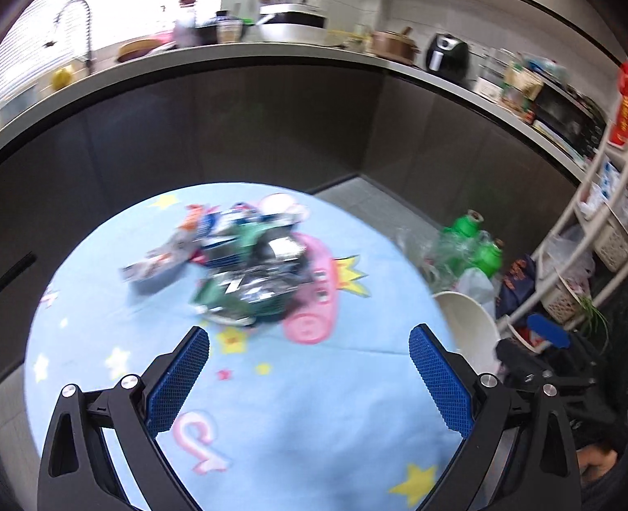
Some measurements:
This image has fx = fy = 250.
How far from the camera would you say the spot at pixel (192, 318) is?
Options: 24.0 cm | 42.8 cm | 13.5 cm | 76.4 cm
24.0 cm
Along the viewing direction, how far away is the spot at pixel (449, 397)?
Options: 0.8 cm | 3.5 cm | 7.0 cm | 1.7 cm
7.0 cm
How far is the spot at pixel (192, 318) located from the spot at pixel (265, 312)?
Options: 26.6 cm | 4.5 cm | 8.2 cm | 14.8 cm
8.2 cm
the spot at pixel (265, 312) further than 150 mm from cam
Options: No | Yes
Yes
